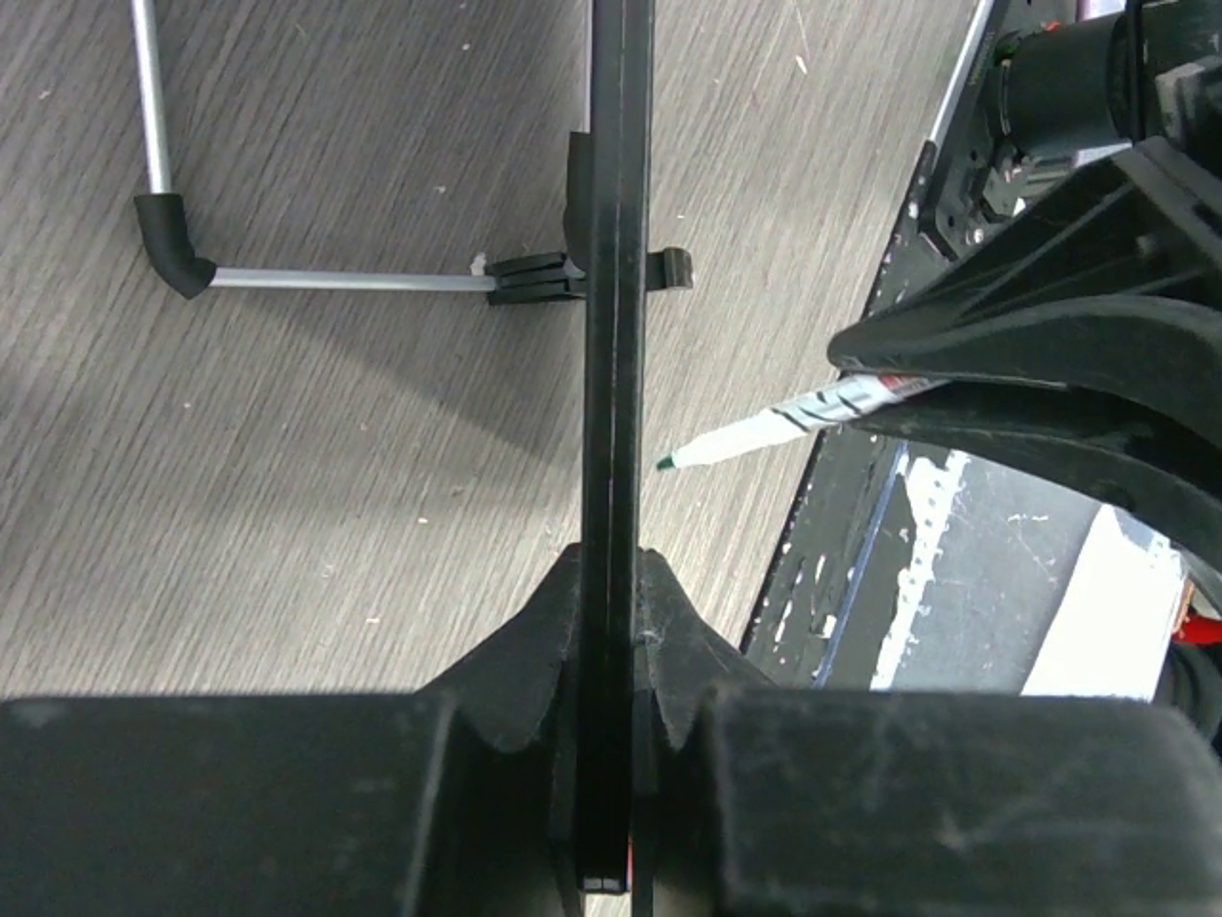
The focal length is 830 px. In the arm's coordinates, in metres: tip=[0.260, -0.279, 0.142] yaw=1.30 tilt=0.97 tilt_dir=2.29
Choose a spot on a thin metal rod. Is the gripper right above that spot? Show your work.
Thin metal rod: pixel (157, 119)
Spot straight below the gripper: (348, 487)
Offset right in the image ≈ -0.048 m
Offset up in the image ≈ 0.097 m
Image right, in the arm's axes = (cos(yaw), sin(yaw)) = (cos(1.30), sin(1.30)) = (0.267, 0.964)
Image up, in the arm's axes = (-sin(yaw), cos(yaw)) = (-0.964, 0.267)
Move = offset right × image right + offset up × image up = -0.048 × (0.267, 0.964) + 0.097 × (-0.964, 0.267) = (-0.106, -0.020) m
Goal = tip + move = (0.260, -0.279) + (-0.106, -0.020) = (0.154, -0.299) m
Distance to move = √((-0.106)² + (-0.020)²) = 0.108 m
Lined up (within 0.02 m)? 0.108 ≥ 0.02, so no
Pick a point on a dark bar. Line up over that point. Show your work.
Dark bar: pixel (611, 176)
Spot straight below the gripper: (348, 487)
Offset right in the image ≈ -0.041 m (measured parallel to the ground, though from here the point appears right of the landing spot)
Offset up in the image ≈ 0.052 m
Image right, in the arm's axes = (cos(yaw), sin(yaw)) = (cos(1.30), sin(1.30)) = (0.267, 0.964)
Image up, in the arm's axes = (-sin(yaw), cos(yaw)) = (-0.964, 0.267)
Move = offset right × image right + offset up × image up = -0.041 × (0.267, 0.964) + 0.052 × (-0.964, 0.267) = (-0.061, -0.026) m
Goal = tip + move = (0.260, -0.279) + (-0.061, -0.026) = (0.199, -0.305) m
Distance to move = √((-0.061)² + (-0.026)²) = 0.066 m
Already lined up (within 0.02 m)? 0.066 ≥ 0.02, so no
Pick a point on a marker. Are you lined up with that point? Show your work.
Marker: pixel (848, 400)
Spot straight below the gripper: (348, 487)
Offset right in the image ≈ 0.090 m
Offset up in the image ≈ 0.026 m
Image right, in the arm's axes = (cos(yaw), sin(yaw)) = (cos(1.30), sin(1.30)) = (0.267, 0.964)
Image up, in the arm's axes = (-sin(yaw), cos(yaw)) = (-0.964, 0.267)
Move = offset right × image right + offset up × image up = 0.090 × (0.267, 0.964) + 0.026 × (-0.964, 0.267) = (-0.001, 0.094) m
Goal = tip + move = (0.260, -0.279) + (-0.001, 0.094) = (0.259, -0.185) m
Distance to move = √((-0.001)² + 0.094²) = 0.094 m
Lined up (within 0.02 m)? 0.094 ≥ 0.02, so no
